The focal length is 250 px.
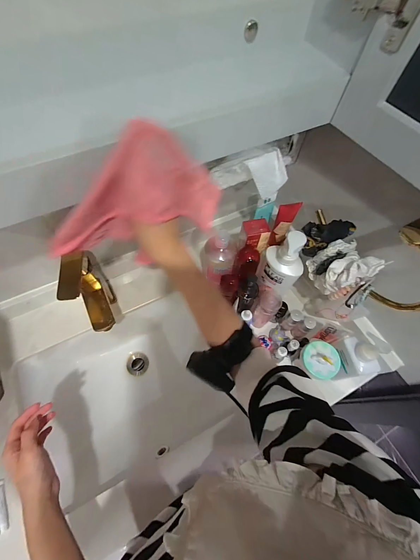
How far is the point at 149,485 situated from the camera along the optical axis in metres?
0.46

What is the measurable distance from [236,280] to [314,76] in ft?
1.12

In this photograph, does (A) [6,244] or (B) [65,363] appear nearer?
(A) [6,244]

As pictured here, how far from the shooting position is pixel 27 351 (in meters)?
0.56

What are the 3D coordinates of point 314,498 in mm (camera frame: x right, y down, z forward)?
(71, 149, 173)

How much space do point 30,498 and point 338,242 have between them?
562 millimetres

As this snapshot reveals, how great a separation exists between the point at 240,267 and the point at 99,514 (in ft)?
1.62

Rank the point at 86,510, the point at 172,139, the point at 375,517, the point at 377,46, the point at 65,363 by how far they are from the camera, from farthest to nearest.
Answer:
the point at 65,363 > the point at 86,510 > the point at 377,46 > the point at 172,139 > the point at 375,517

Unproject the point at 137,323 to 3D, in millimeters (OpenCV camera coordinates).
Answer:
(-204, 123, 714)

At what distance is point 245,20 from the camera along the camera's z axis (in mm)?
324

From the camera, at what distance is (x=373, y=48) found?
0.984ft

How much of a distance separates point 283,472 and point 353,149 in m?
0.53

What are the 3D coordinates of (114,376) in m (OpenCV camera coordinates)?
(-0.256, 0.259, 0.677)

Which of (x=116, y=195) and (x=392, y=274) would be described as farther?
(x=392, y=274)

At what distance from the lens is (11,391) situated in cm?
51.8

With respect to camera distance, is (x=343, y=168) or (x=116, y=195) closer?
(x=116, y=195)

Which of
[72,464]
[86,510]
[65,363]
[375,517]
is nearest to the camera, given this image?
[375,517]

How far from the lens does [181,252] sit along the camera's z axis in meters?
0.34

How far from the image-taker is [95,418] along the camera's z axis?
604mm

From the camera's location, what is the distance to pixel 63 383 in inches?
24.34

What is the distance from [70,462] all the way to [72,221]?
1.728ft

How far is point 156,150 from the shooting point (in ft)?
0.87

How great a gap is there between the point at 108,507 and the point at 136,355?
1.041ft
